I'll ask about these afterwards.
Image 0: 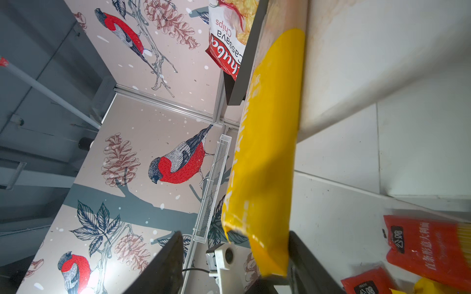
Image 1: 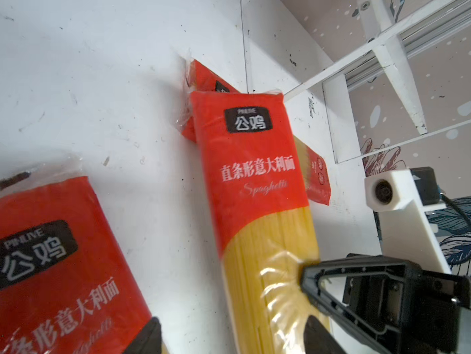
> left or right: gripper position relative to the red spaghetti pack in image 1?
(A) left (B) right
B
